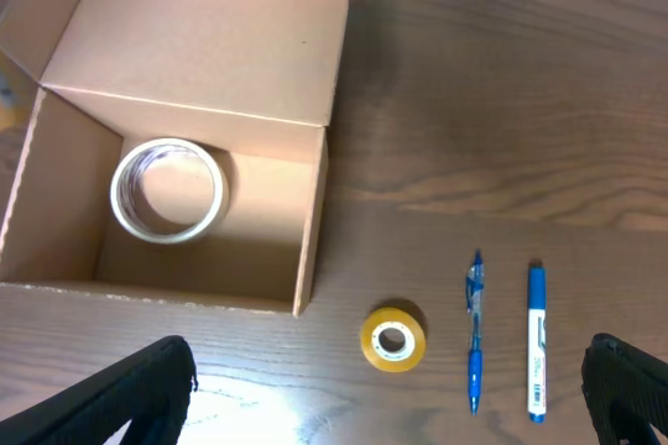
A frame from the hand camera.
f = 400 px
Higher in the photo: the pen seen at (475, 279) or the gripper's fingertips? In the photo, the pen seen at (475, 279) appears higher than the gripper's fingertips.
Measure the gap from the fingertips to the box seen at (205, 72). roughly 0.269 metres
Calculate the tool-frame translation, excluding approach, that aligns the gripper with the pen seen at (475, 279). Move the gripper 0.083 metres right and 0.136 metres down.
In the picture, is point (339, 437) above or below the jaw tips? In the picture, point (339, 437) is below the jaw tips.
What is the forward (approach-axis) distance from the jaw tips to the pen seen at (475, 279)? 0.248 metres forward.
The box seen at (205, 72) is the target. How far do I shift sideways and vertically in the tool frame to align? Go 0.130 metres left and 0.049 metres up.
